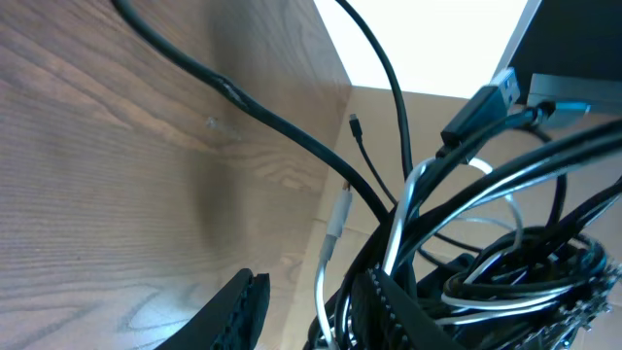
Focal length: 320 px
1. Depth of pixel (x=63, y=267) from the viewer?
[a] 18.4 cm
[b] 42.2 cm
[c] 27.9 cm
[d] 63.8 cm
[c]
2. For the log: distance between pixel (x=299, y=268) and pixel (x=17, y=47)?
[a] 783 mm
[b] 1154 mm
[a]
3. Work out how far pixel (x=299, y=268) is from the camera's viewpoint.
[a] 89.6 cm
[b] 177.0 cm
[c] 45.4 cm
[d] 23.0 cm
[a]
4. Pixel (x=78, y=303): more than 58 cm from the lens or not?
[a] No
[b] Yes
[a]
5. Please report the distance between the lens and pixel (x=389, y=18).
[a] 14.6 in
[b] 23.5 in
[b]
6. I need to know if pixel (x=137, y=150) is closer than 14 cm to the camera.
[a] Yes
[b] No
[b]
